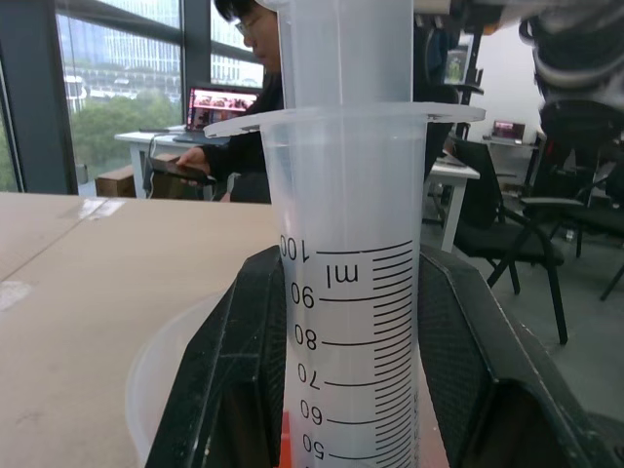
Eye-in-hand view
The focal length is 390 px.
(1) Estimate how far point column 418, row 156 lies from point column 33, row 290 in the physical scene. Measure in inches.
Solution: 14
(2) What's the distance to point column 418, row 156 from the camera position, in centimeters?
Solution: 8
